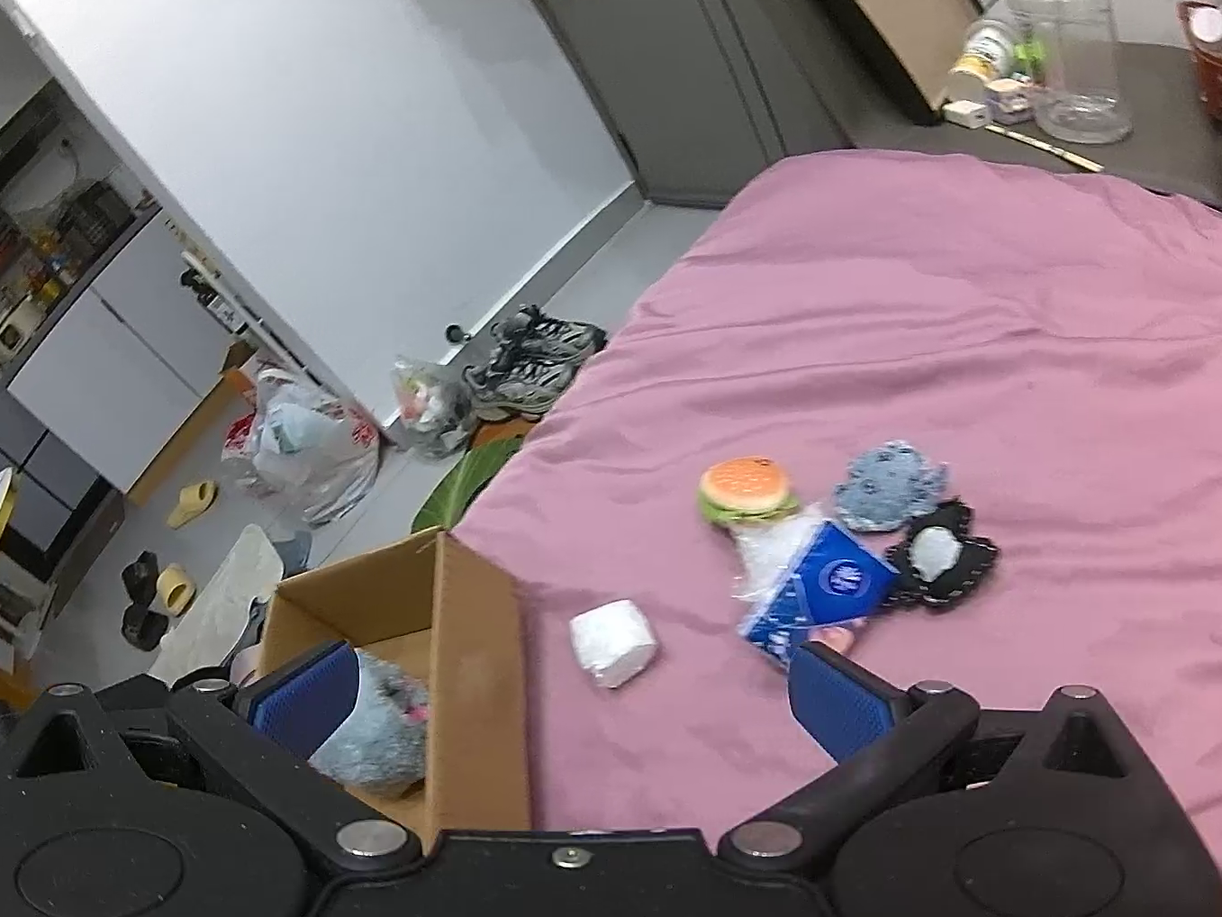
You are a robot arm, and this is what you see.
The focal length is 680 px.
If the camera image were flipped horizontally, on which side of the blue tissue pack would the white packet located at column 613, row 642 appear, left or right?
right
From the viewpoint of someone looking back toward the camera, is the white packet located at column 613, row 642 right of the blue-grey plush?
yes
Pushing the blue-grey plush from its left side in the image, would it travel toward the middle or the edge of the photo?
the edge
